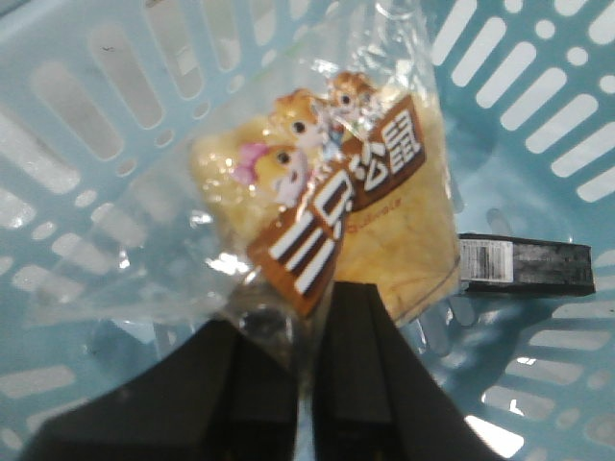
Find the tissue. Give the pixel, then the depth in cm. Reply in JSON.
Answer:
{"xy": [399, 235], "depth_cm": 13.4}

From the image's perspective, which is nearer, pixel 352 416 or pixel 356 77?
pixel 352 416

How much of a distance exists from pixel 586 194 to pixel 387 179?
0.599 feet

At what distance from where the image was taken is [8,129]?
136mm

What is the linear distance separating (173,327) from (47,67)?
15.6cm

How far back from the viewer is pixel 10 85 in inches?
5.01

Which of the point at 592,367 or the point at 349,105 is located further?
the point at 592,367

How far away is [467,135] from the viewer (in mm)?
294

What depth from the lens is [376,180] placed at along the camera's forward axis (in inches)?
4.96

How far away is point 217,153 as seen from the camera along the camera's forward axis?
11.4 centimetres

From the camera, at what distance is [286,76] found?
20.4cm

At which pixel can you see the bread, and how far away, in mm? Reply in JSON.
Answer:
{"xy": [327, 212], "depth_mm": 108}

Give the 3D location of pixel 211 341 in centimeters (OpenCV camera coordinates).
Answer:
(-1.7, 2.4, 8.5)

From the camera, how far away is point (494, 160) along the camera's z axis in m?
0.29

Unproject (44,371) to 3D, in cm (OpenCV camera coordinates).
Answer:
(-11.3, 6.9, 20.3)

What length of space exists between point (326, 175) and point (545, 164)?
0.20m

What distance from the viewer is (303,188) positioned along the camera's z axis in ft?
0.35

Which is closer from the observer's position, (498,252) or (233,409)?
(233,409)

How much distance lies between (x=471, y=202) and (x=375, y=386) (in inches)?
8.81
